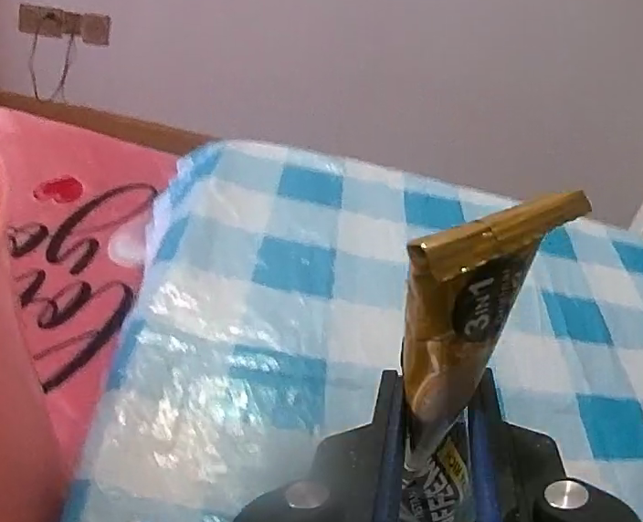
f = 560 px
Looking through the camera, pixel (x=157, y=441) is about 27.4cm away.
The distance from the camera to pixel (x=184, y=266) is 37.8cm.
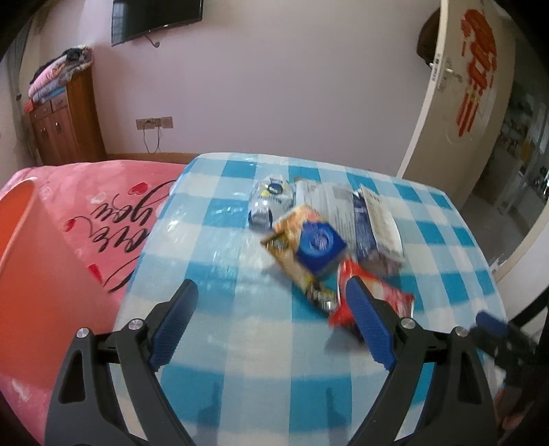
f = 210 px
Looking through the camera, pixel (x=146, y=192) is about 45.6cm away.
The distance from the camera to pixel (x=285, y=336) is 17.5cm.
